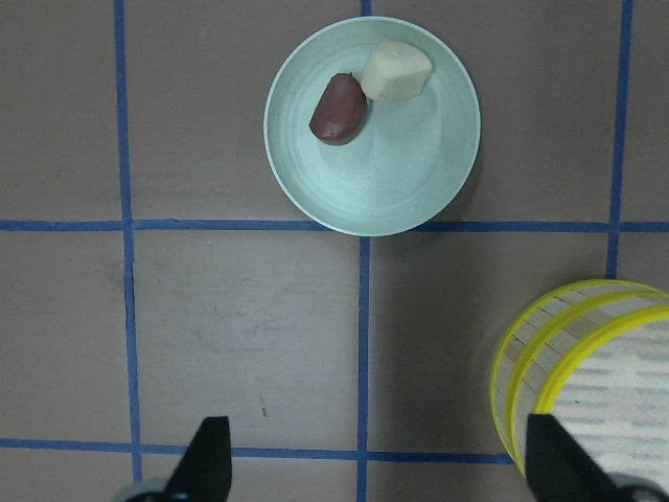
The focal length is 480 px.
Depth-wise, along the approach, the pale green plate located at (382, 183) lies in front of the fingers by 32.4 centimeters.
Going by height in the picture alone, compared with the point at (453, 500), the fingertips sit higher.
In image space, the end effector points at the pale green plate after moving up.
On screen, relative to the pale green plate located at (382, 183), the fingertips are lower.
